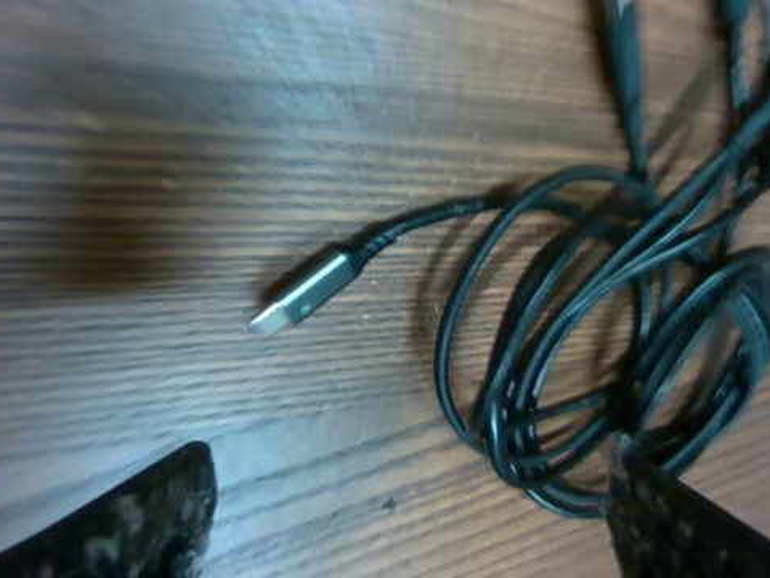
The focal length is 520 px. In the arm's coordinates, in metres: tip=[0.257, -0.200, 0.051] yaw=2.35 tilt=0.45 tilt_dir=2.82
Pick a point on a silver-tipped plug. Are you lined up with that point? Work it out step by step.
Silver-tipped plug: at (331, 270)
Where the gripper would land: (330, 354)
Gap right in the image ≈ 0.001 m
Gap up in the image ≈ 0.026 m
Image right, in the arm's axes = (cos(yaw), sin(yaw)) = (cos(2.35), sin(2.35)) = (-0.703, 0.711)
Image up, in the arm's axes = (-sin(yaw), cos(yaw)) = (-0.711, -0.703)
Move = gap right · image right + gap up · image up = 0.001 · (-0.703, 0.711) + 0.026 · (-0.711, -0.703) = (-0.019, -0.018) m
New position = tip + move = (0.257, -0.200) + (-0.019, -0.018) = (0.238, -0.218) m
Length of the move = √((-0.019)² + (-0.018)²) = 0.026 m
Lined up (within 0.02 m)? 0.026 ≥ 0.02, so no
